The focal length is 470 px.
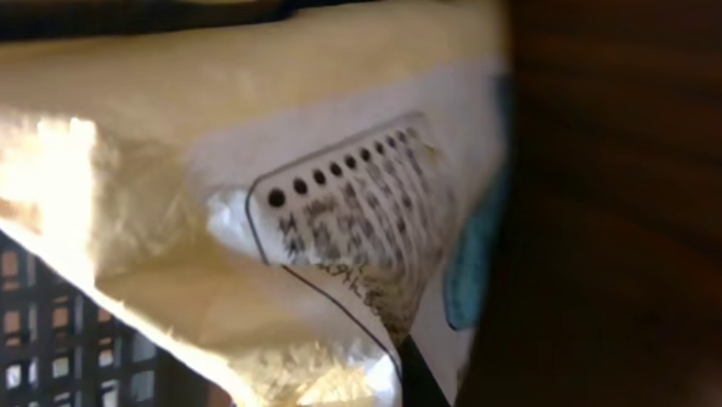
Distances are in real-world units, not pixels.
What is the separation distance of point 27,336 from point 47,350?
0.051 ft

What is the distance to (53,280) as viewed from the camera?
9.42 inches

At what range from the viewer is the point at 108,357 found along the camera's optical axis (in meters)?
0.28

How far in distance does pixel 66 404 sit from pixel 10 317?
0.248 ft

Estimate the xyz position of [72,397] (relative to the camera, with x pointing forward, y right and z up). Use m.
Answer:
(0.275, -0.177, -0.119)

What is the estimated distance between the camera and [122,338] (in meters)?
0.28

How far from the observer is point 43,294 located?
9.45 inches

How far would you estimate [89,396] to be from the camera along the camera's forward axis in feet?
0.93

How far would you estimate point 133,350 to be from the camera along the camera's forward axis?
293mm

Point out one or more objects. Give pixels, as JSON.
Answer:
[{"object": "pale wrapper", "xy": [171, 202]}]

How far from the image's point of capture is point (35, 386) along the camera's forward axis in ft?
0.84

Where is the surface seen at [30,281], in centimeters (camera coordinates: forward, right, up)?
(23.3, -17.2, -4.1)

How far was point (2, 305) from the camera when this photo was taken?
22.9 cm
